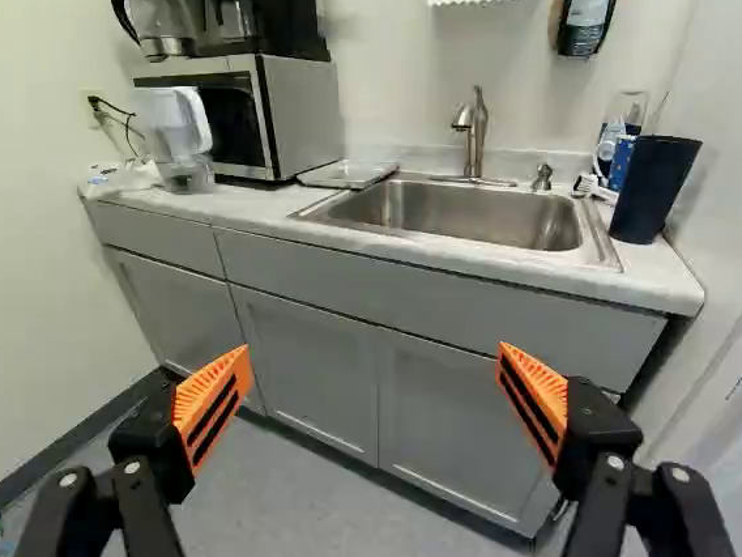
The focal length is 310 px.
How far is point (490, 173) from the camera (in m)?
0.949
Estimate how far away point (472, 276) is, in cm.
53.5
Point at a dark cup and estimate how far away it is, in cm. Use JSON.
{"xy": [653, 191], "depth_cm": 48.4}
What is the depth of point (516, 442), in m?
0.668
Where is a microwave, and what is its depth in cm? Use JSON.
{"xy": [305, 118], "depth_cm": 86.7}
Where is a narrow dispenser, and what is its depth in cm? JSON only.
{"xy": [591, 0], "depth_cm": 64.2}
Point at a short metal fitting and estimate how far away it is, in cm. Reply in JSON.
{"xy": [542, 178], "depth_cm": 82.0}
